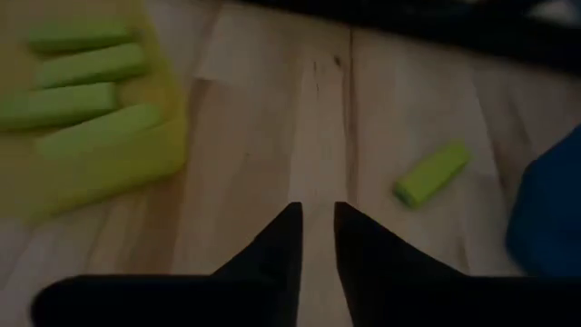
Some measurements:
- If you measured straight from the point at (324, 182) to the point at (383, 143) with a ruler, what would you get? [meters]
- About 0.069 meters.
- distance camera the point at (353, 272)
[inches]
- 3.2 inches.
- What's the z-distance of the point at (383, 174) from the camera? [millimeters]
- About 240 millimeters.
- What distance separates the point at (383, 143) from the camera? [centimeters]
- Estimated at 25.5 centimeters.
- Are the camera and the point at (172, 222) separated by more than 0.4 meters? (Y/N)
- N
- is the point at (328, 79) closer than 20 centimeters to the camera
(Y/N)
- N
